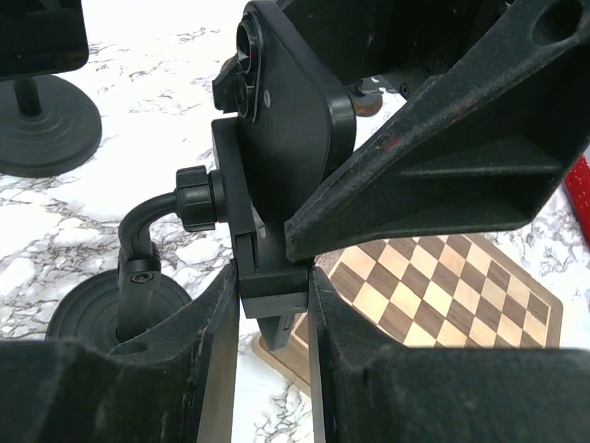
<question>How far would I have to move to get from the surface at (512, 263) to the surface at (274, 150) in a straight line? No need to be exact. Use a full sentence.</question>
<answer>The direct distance between the surface at (512, 263) and the surface at (274, 150) works out to 46 cm.</answer>
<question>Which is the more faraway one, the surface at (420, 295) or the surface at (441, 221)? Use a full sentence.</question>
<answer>Out of the surface at (420, 295) and the surface at (441, 221), the one further from the camera is the surface at (420, 295).</answer>
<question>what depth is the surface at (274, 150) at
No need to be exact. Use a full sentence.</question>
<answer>The camera sees the surface at (274, 150) at a depth of 13 cm.</answer>
